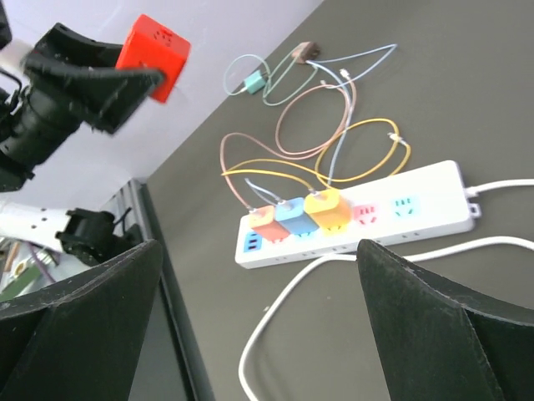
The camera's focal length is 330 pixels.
When the wrist drifts left in the image from above the red plug near (153, 46), is it going away from or toward the yellow plug near (325, 206)? -> Away from
Where should a robot be, right or left of the white power strip near (420, 204), to push it away from the side edge of the picture it's nearest? -> Right
Listing the white power strip near (420, 204) and the red plug near (153, 46) by position from left to right, someone accidentally reversed the order. Which ended up first, the white power strip near (420, 204) or the red plug near (153, 46)? -> The white power strip
